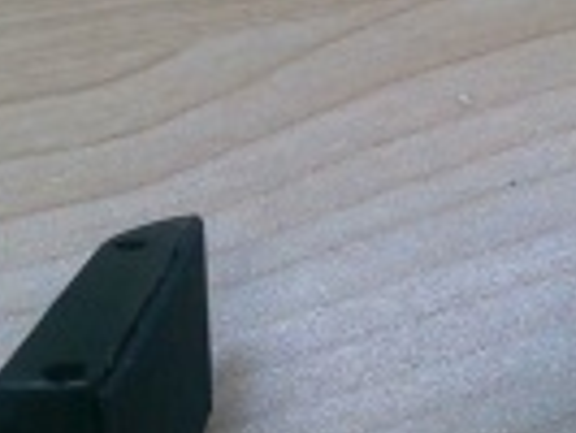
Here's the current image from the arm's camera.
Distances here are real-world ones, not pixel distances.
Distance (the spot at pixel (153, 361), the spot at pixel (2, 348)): 2 inches
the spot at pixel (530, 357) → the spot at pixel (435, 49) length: 2 inches
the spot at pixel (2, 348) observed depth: 5 inches
